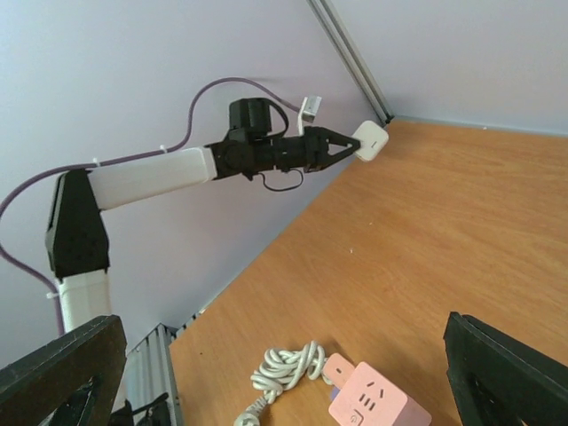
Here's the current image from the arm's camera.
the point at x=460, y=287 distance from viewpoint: 432 mm
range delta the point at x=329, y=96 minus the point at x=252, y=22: 111 mm
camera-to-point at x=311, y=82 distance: 758 mm
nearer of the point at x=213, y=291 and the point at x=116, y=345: the point at x=116, y=345
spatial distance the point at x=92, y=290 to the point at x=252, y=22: 553 mm
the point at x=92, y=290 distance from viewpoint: 435 mm
